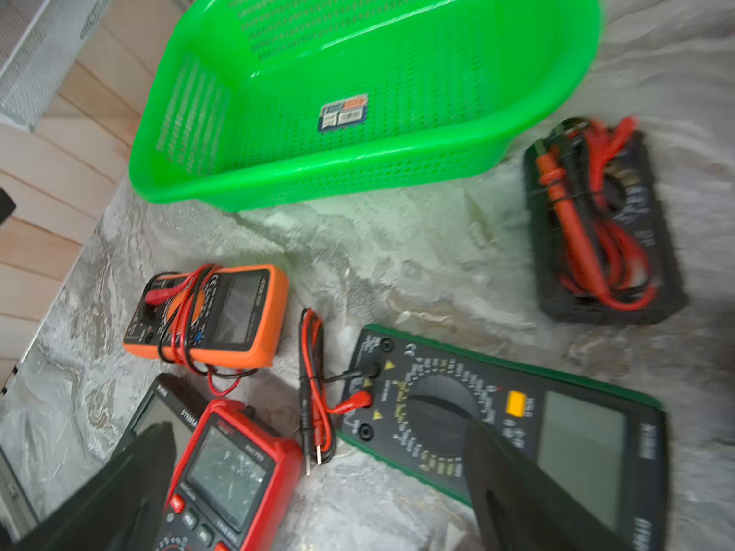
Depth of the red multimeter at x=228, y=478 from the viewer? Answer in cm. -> 22.5 cm or so.
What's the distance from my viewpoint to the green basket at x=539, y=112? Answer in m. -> Estimated at 0.172 m.
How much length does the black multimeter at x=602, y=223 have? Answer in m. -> around 0.121 m
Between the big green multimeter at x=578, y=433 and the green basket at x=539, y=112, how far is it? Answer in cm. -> Looks like 16.3 cm.
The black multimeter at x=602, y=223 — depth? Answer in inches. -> The depth is 7.5 in.
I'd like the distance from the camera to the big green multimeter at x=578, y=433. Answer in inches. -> About 6.9 in.
